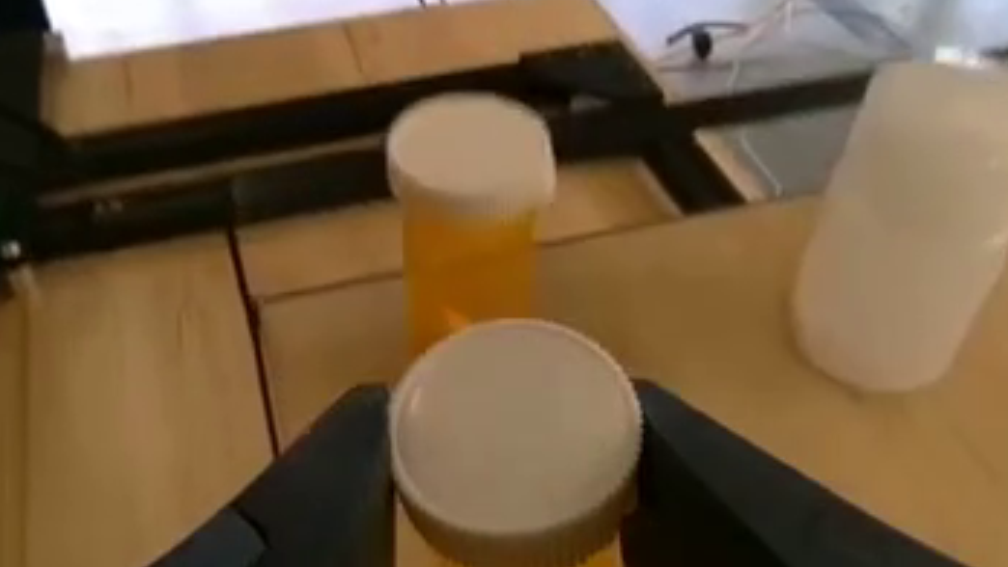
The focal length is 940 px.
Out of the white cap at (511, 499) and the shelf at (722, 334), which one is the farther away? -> The shelf.
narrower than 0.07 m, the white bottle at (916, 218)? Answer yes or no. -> Yes.
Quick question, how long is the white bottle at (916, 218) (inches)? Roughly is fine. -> Around 3 in.
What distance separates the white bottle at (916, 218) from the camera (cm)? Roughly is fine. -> Around 16 cm.
